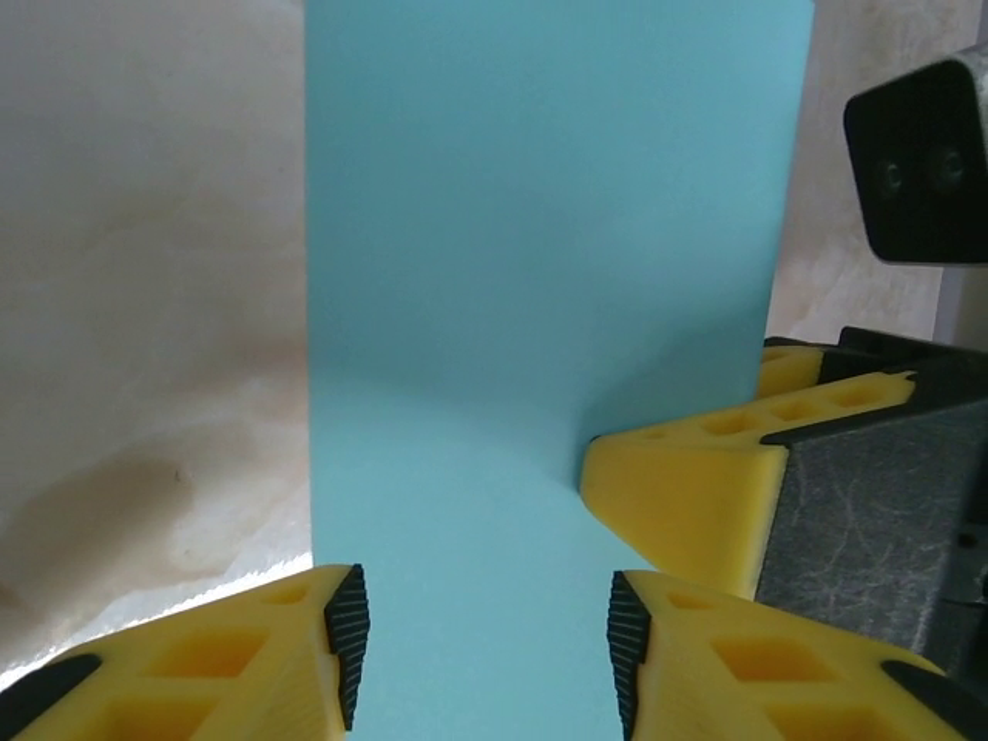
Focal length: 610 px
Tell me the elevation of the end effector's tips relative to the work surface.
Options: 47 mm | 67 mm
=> 47 mm
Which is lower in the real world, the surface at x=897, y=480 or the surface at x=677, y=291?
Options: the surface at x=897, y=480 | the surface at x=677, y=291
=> the surface at x=677, y=291
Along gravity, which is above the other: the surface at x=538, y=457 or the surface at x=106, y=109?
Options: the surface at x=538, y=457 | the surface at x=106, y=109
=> the surface at x=538, y=457
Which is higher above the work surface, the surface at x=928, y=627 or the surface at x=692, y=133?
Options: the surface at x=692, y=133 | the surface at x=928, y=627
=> the surface at x=928, y=627
